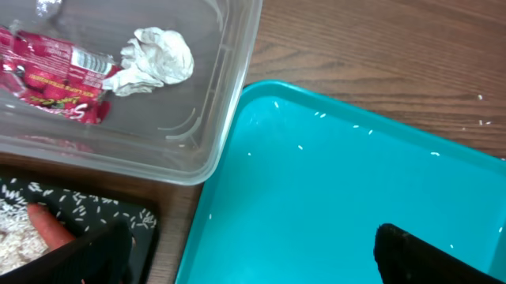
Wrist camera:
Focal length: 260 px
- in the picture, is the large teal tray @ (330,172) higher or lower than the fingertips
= higher
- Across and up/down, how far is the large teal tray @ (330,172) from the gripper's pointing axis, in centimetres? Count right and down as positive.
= 8.9, 8.8
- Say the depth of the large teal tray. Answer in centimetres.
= 29.5
